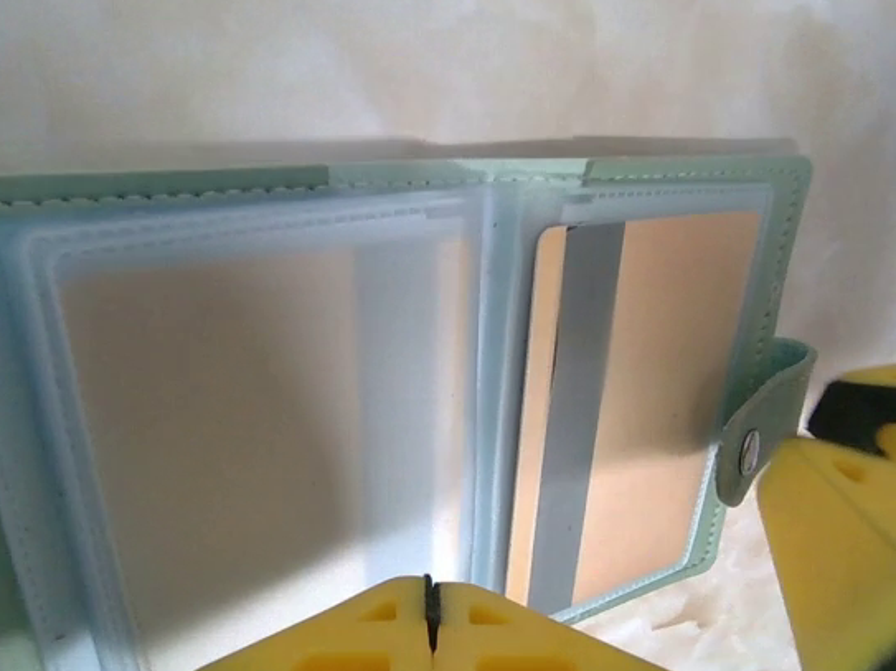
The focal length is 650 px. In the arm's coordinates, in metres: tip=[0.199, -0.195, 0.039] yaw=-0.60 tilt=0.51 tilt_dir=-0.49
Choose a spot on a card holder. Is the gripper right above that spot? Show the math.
Card holder: at (259, 404)
Spot straight below the gripper: (363, 522)
Gap right in the image ≈ -0.016 m
Gap up in the image ≈ 0.027 m
Image right, in the arm's axes = (cos(yaw), sin(yaw)) = (cos(-0.60), sin(-0.60)) = (0.825, -0.565)
Image up, in the arm's axes = (-sin(yaw), cos(yaw)) = (0.565, 0.825)
Move = gap right · image right + gap up · image up = -0.016 · (0.825, -0.565) + 0.027 · (0.565, 0.825) = (0.002, 0.031) m
Target = tip + move = (0.199, -0.195) + (0.002, 0.031) = (0.201, -0.164) m
Length of the move = √(0.002² + 0.031²) = 0.031 m
Lined up (within 0.02 m)? 0.031 ≥ 0.02, so no
